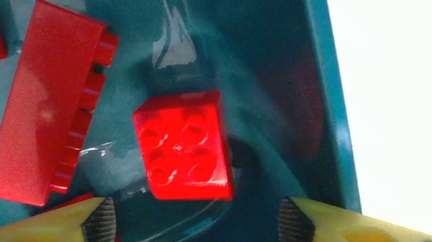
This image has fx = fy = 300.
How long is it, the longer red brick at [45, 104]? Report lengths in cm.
6
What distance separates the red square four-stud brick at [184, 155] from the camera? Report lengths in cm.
11
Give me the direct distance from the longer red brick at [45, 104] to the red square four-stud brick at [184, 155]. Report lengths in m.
0.05
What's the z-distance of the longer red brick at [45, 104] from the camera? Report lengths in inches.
3
